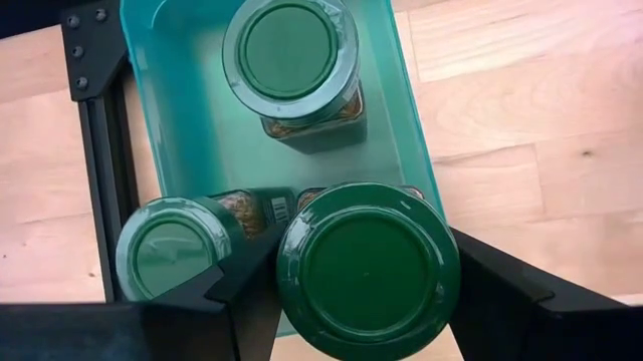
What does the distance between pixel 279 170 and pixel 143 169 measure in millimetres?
100

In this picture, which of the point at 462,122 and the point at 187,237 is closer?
the point at 187,237

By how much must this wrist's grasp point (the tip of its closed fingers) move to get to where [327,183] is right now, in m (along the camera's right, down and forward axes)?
(-0.008, -0.019, 0.099)

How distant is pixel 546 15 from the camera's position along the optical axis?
0.190 meters

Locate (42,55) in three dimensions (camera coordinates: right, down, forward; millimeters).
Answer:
(-209, -95, 240)

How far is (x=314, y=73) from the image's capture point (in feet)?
0.325

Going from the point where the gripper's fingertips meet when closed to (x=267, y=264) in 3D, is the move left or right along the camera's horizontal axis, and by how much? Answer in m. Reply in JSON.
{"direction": "left", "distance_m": 0.024}

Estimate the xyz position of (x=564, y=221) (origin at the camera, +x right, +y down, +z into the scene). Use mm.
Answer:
(142, 22, 190)

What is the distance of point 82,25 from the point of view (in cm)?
20.6

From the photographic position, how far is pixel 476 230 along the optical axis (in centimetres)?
19.8

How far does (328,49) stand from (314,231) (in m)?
0.056

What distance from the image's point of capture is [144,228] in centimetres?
10.8

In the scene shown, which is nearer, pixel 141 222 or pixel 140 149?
pixel 141 222

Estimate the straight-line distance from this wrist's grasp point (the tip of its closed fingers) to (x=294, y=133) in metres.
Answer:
0.047

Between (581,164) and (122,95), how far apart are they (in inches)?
11.73

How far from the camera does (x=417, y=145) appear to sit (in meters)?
0.194

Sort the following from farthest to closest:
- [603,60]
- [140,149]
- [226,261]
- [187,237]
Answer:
[140,149] > [603,60] > [187,237] > [226,261]

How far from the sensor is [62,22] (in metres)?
0.208

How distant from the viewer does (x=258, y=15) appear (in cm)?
10.1

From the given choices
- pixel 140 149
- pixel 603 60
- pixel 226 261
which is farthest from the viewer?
pixel 140 149

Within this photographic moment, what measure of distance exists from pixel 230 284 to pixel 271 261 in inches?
0.78

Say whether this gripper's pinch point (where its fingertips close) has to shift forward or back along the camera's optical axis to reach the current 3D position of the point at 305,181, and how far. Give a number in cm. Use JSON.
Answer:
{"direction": "forward", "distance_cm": 10.1}

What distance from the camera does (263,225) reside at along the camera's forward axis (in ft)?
0.448

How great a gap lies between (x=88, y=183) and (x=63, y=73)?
0.083 metres

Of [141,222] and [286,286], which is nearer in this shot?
[286,286]

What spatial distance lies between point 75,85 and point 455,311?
246 mm

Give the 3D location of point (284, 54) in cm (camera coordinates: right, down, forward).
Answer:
(-1.2, -4.0, 10.0)
